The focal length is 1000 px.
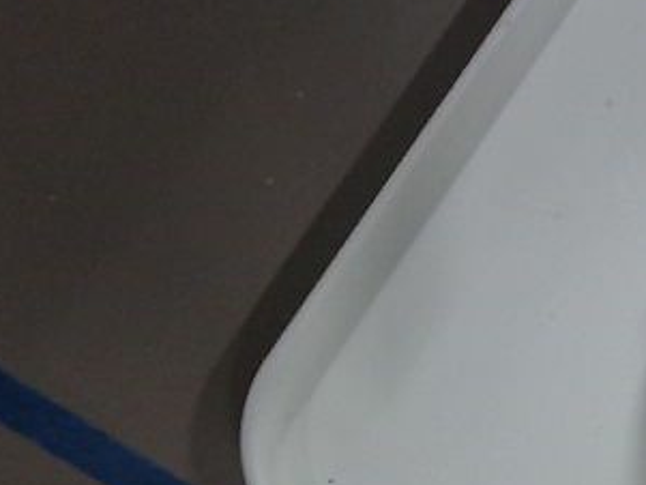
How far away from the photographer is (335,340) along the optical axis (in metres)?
0.235

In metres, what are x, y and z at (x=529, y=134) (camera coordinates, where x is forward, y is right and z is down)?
(0.250, 0.052, -0.028)

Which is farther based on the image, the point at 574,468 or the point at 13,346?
the point at 574,468

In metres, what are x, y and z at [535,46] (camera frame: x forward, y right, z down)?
(0.251, 0.053, -0.050)

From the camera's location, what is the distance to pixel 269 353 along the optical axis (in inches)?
9.25

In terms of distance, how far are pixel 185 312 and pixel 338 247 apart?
0.125ft

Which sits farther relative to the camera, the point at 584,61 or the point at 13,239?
the point at 584,61

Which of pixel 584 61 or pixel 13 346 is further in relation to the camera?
pixel 584 61

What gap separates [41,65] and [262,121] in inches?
1.89

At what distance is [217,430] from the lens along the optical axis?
0.231 meters

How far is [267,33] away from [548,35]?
0.233ft

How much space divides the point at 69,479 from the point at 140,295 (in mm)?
43

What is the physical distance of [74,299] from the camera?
227 millimetres

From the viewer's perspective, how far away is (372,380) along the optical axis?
0.238 metres

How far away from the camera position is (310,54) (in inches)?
9.49

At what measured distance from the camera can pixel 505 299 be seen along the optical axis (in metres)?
0.246

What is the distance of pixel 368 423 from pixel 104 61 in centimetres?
10.1

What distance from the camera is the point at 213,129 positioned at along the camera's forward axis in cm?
23.6

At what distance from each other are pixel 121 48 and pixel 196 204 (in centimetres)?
3.8

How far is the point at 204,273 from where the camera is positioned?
23.3 cm

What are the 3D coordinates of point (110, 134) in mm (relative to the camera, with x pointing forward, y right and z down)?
(231, -46, -23)
